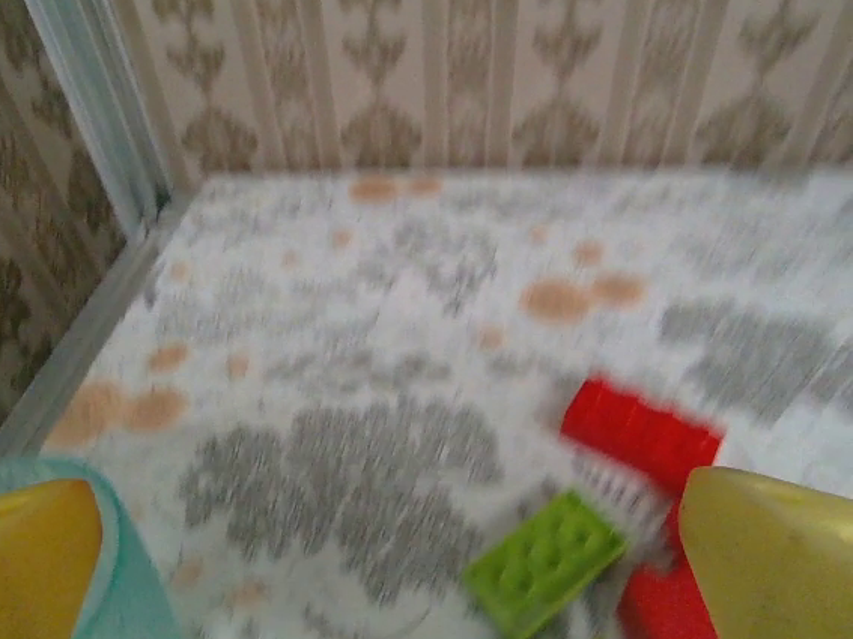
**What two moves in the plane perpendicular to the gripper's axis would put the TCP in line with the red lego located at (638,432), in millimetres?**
116 mm to the right, then 101 mm down

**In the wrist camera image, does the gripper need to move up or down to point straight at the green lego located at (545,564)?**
down

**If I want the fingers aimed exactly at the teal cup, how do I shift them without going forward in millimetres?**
74 mm to the left, then 84 mm down

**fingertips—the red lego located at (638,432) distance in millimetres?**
207 mm

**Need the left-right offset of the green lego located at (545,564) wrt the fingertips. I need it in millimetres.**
65 mm to the right

